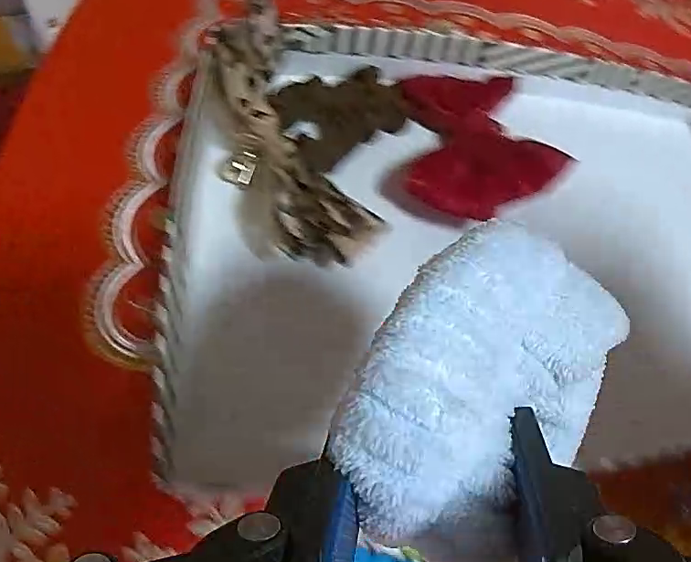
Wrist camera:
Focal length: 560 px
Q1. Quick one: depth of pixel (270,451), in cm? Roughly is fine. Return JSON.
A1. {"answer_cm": 20}

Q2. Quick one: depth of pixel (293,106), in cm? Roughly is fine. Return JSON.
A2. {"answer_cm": 26}

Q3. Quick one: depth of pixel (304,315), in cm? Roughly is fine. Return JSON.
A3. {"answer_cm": 23}

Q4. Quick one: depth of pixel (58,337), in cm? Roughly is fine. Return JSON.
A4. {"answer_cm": 22}

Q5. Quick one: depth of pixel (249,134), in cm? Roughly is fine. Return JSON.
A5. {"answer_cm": 25}

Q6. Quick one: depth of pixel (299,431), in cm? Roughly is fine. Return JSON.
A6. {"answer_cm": 21}

